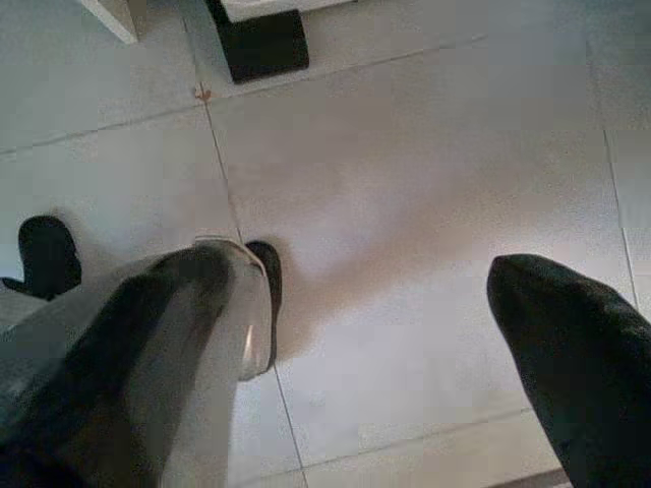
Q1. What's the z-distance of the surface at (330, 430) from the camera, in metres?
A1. 0.637 metres.

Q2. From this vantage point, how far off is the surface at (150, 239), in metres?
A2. 0.599 metres.

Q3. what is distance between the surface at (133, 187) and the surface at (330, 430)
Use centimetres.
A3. 47.0 centimetres.

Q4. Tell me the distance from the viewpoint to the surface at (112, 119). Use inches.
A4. 23.1 inches.

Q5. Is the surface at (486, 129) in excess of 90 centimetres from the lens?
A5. No.

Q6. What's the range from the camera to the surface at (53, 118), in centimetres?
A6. 58.7 centimetres.

